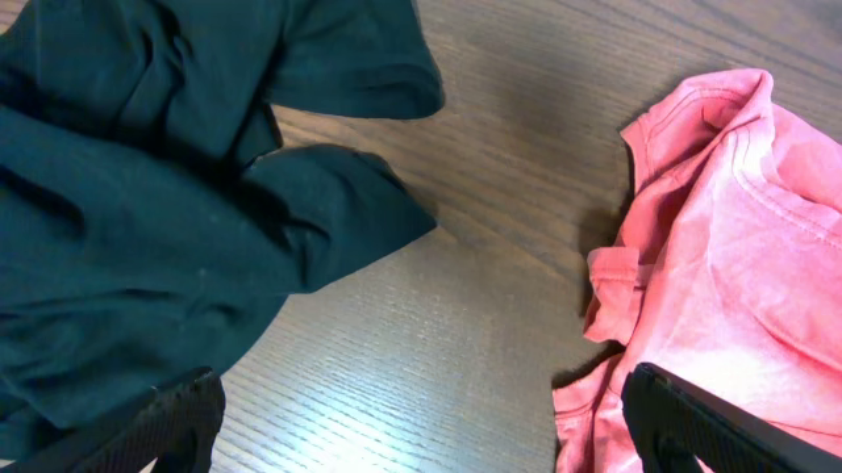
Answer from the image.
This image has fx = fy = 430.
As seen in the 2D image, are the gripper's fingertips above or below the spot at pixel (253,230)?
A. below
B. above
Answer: A
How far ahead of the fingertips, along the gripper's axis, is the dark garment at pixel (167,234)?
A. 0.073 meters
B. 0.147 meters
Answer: B
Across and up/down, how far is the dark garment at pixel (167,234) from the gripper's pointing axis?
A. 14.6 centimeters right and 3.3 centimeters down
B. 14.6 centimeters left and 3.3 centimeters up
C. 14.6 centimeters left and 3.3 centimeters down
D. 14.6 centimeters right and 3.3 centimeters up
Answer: C
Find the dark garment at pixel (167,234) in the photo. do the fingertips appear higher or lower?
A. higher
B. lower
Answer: B
